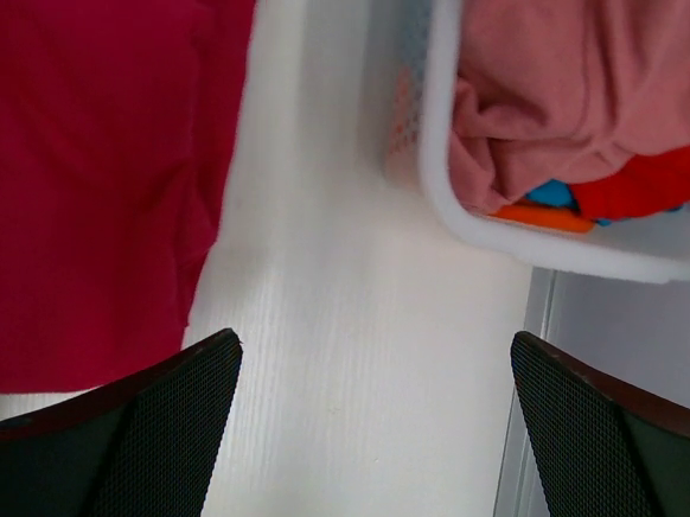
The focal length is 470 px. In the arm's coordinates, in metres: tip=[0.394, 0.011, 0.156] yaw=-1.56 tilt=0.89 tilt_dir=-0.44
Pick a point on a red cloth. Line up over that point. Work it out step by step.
Red cloth: at (122, 89)
Where the gripper would land: (264, 293)
Offset right in the image ≈ -0.069 m
Offset up in the image ≈ 0.094 m
Image right, in the arm's axes = (cos(yaw), sin(yaw)) = (cos(-1.56), sin(-1.56)) = (0.011, -1.000)
Image up, in the arm's axes = (-sin(yaw), cos(yaw)) = (1.000, 0.011)
Move = offset right × image right + offset up × image up = -0.069 × (0.011, -1.000) + 0.094 × (1.000, 0.011) = (0.093, 0.070) m
New position = tip + move = (0.394, 0.011) + (0.093, 0.070) = (0.487, 0.081) m
Length of the move = √(0.093² + 0.070²) = 0.116 m
Lined up already (within 0.02 m)? 0.116 ≥ 0.02, so no
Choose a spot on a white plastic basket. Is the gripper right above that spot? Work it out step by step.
White plastic basket: at (652, 240)
Where the gripper would land: (264, 293)
Offset right in the image ≈ 0.264 m
Offset up in the image ≈ 0.033 m
Image right, in the arm's axes = (cos(yaw), sin(yaw)) = (cos(-1.56), sin(-1.56)) = (0.011, -1.000)
Image up, in the arm's axes = (-sin(yaw), cos(yaw)) = (1.000, 0.011)
Move = offset right × image right + offset up × image up = 0.264 × (0.011, -1.000) + 0.033 × (1.000, 0.011) = (0.036, -0.264) m
New position = tip + move = (0.394, 0.011) + (0.036, -0.264) = (0.430, -0.253) m
Length of the move = √(0.036² + (-0.264)²) = 0.266 m
Lined up (within 0.02 m)? 0.266 ≥ 0.02, so no
